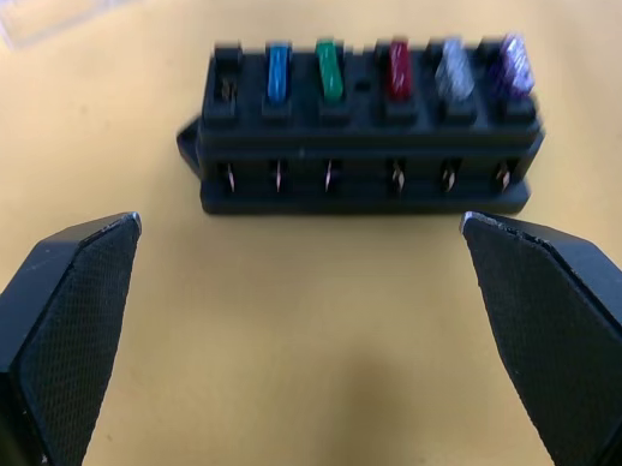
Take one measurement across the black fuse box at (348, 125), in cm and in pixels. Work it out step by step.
True size ~ 10.4 cm
Edge pixels: (186, 127), (539, 124)
Size in the image = sqrt((539 - 186)**2 + (127 - 124)**2) = 353 px
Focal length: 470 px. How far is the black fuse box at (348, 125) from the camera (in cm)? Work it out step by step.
Distance = focal length * true size / size in the image = 470 * 10.4 / 353 = 13.8 cm
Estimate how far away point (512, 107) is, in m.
0.121
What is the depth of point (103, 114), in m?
0.177
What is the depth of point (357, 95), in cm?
13.3
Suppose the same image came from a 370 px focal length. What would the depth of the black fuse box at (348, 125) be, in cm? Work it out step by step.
Distance = focal length * true size / size in the image = 370 * 10.4 / 353 = 10.9 cm
